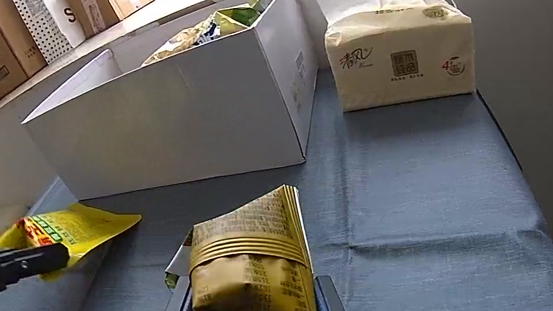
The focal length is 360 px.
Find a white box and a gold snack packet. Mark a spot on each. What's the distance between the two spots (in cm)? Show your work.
White box: at (227, 105), depth ≈ 26.8 cm
Gold snack packet: at (252, 292), depth ≈ 9.7 cm
Difference in the image plane ≈ 9.9 cm
Depth difference = 26.8 - 9.7 = 17.1 cm
Straight-line distance = √(difference in the image plane² + depth difference²) = √(9.9² + 17.1²) = 19.8 cm
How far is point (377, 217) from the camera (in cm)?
22.2
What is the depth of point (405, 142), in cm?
26.4
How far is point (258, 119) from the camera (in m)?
0.272
